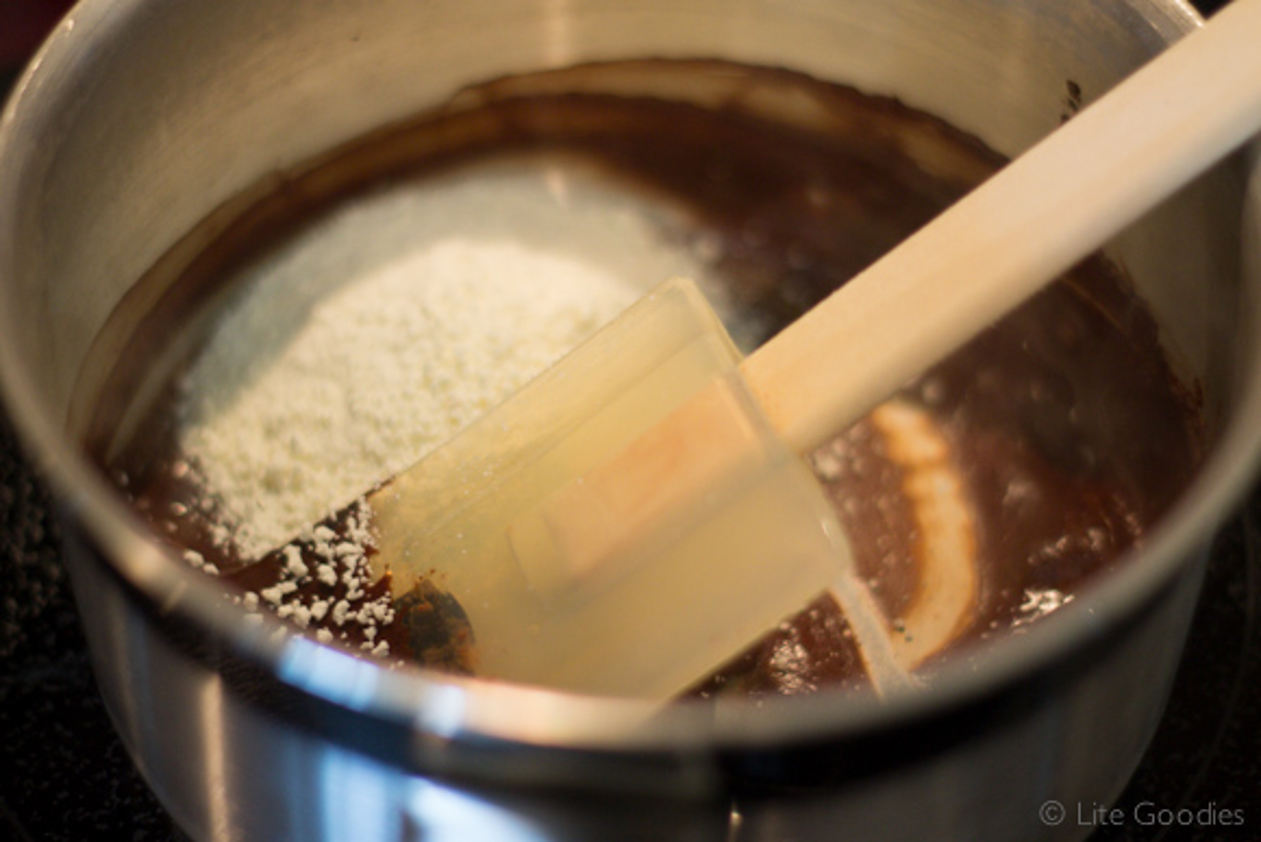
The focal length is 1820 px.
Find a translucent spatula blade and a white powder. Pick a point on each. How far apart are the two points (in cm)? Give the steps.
Translucent spatula blade: at (618, 564), depth ≈ 26.0 cm
White powder: at (403, 333), depth ≈ 33.8 cm
Difference across the image ≈ 5.5 cm
Depth difference = 33.8 − 26.0 = 7.8 cm
Total distance = √(difference across the image² + depth difference²) = √(5.5² + 7.8²) = 9.5 cm
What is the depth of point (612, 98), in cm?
35.5
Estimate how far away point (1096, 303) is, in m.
0.32
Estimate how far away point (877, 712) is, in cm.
21.4
